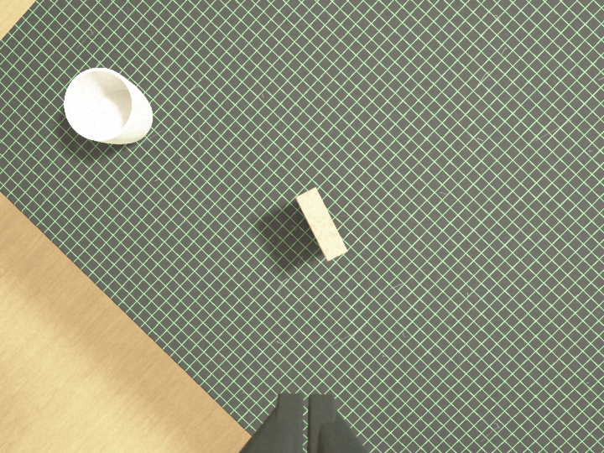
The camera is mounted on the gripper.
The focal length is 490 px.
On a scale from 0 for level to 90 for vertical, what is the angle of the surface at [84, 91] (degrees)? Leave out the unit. 87
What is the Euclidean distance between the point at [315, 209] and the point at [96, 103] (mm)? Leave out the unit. 231
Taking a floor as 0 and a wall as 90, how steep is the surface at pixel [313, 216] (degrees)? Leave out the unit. 0
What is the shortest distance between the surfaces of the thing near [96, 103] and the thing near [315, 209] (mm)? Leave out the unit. 149
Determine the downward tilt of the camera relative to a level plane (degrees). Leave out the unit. 86
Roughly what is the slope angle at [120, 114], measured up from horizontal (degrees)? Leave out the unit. 0
